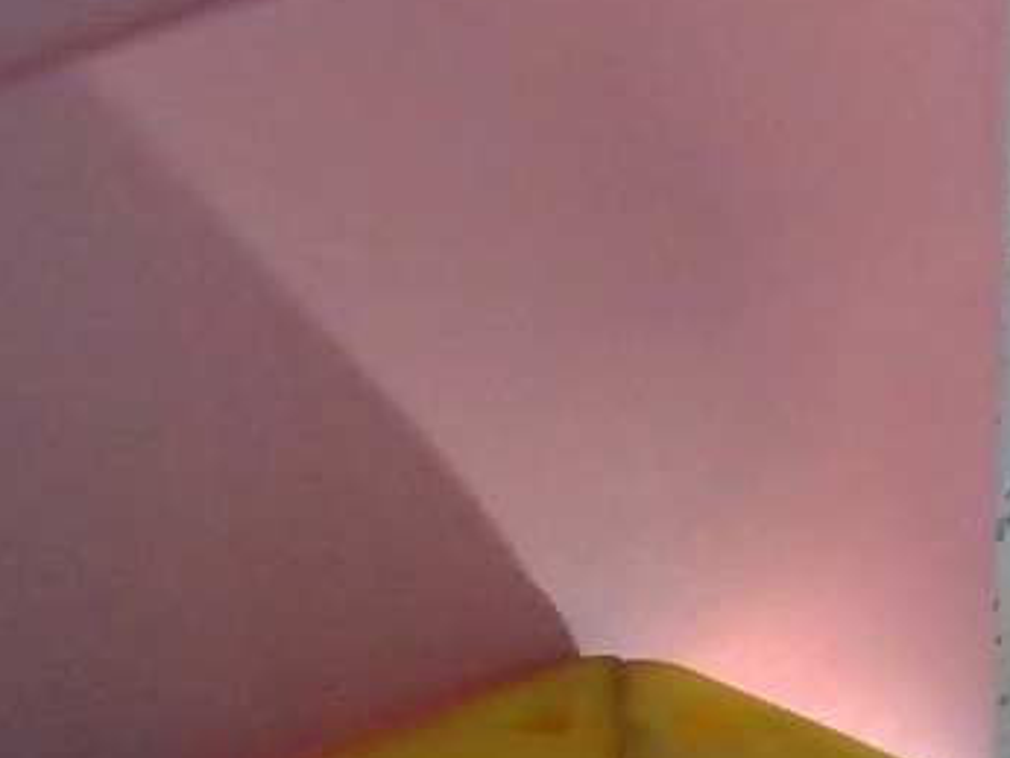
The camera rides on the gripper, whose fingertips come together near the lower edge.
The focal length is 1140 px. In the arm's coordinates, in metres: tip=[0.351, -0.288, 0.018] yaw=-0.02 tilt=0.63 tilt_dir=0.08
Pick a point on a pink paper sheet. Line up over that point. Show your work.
Pink paper sheet: pixel (633, 279)
Spot straight below the gripper: (577, 682)
Gap right in the image ≈ 0.005 m
Gap up in the image ≈ 0.037 m
Image right, in the arm's axes = (cos(yaw), sin(yaw)) = (cos(-0.02), sin(-0.02)) = (1.000, -0.020)
Image up, in the arm's axes = (-sin(yaw), cos(yaw)) = (0.020, 1.000)
Move = gap right × image right + gap up × image up = 0.005 × (1.000, -0.020) + 0.037 × (0.020, 1.000) = (0.006, 0.037) m
Goal = tip + move = (0.351, -0.288) + (0.006, 0.037) = (0.357, -0.251) m
Length of the move = √(0.006² + 0.037²) = 0.037 m
Lined up before the move (within 0.02 m)? 0.037 ≥ 0.02, so no
